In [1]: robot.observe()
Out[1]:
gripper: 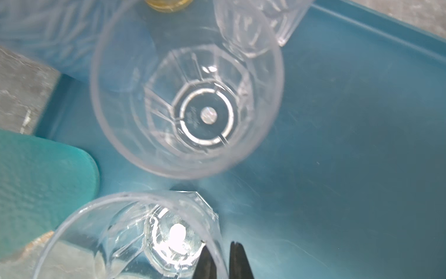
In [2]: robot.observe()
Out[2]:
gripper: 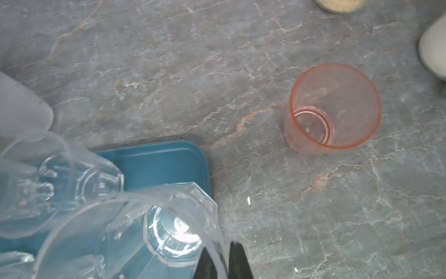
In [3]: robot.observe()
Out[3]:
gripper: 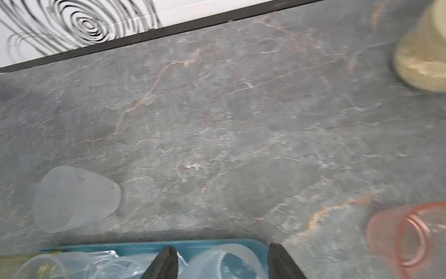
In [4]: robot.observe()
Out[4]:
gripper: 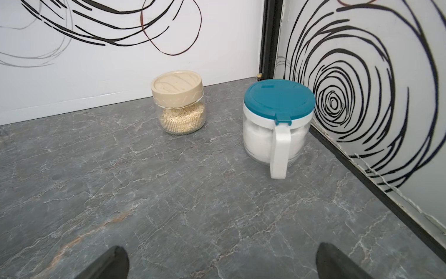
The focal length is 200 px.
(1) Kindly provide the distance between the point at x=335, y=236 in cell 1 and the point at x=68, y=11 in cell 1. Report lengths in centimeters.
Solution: 22 cm
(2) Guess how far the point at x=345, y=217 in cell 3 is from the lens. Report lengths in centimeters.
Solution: 23 cm
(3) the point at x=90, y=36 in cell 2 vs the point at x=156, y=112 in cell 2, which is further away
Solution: the point at x=90, y=36 in cell 2
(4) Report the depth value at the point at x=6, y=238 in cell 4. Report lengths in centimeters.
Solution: 21 cm
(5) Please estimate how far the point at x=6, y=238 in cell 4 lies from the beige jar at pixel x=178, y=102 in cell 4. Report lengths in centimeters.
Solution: 24 cm
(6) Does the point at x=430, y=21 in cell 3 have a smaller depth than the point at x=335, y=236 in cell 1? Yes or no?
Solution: no
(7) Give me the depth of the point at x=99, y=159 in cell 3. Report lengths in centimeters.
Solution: 33 cm
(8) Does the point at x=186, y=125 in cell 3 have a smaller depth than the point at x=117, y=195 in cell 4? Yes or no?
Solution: no
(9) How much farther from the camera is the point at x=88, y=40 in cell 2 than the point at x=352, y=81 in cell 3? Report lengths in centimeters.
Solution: 5 cm
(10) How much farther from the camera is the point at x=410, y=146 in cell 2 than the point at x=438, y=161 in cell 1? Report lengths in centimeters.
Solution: 6 cm
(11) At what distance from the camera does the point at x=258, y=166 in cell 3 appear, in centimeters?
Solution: 27 cm
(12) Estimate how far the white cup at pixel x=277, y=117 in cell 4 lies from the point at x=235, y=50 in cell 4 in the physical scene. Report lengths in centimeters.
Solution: 32 cm
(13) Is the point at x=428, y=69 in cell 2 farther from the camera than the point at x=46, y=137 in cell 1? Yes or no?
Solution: yes
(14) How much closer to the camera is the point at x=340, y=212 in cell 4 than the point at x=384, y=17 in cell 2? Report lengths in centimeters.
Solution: 6 cm
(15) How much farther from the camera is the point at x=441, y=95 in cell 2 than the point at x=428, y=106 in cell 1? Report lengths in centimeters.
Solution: 7 cm
